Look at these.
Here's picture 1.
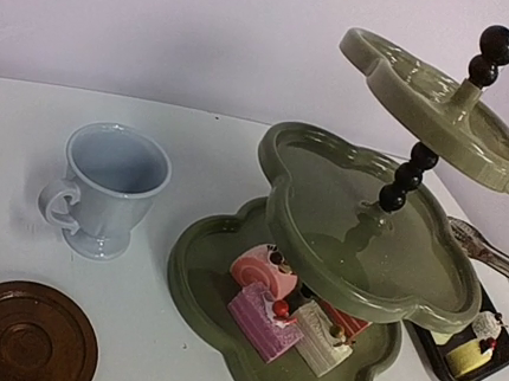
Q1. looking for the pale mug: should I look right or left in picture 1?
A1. left

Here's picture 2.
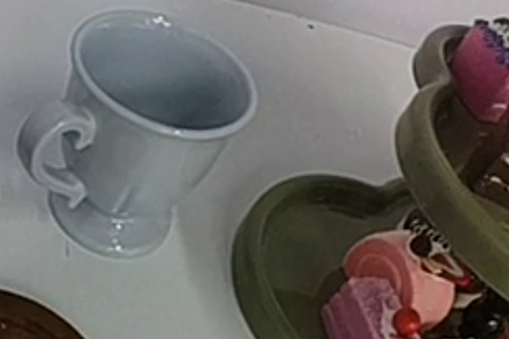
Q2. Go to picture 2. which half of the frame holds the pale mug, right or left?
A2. left

